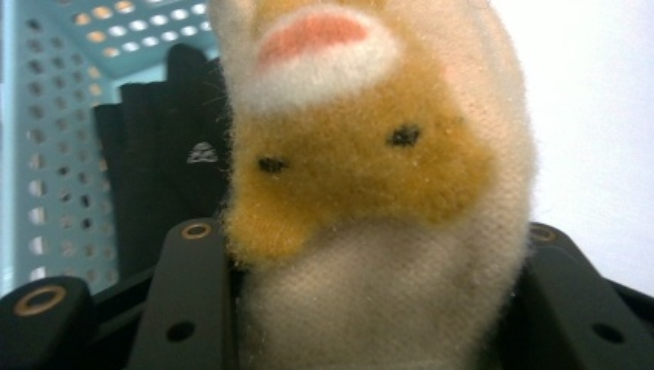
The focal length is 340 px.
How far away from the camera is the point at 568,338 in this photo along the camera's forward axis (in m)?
0.050

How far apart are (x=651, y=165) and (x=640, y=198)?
0.086 feet

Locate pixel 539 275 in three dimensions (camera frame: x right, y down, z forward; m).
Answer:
(0.041, 0.017, 0.064)

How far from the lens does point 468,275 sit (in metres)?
0.065

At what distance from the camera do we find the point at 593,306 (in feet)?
0.185

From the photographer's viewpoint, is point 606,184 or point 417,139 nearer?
point 417,139

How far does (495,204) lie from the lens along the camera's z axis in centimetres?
6.2

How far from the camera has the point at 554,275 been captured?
0.064 meters

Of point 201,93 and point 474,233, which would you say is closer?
point 474,233

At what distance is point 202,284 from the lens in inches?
2.48

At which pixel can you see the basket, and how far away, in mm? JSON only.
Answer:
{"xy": [42, 154], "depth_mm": 180}

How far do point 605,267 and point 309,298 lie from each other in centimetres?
23.7

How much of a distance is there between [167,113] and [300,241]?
18.8 centimetres

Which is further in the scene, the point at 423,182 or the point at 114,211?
the point at 114,211

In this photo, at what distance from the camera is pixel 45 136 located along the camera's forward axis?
0.606 ft

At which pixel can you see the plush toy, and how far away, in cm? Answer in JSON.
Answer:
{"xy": [370, 170], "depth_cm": 5.9}

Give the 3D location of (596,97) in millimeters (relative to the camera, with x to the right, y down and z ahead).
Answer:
(200, -65, 247)

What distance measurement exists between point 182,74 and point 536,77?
259 mm

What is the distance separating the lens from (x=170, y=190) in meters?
0.199
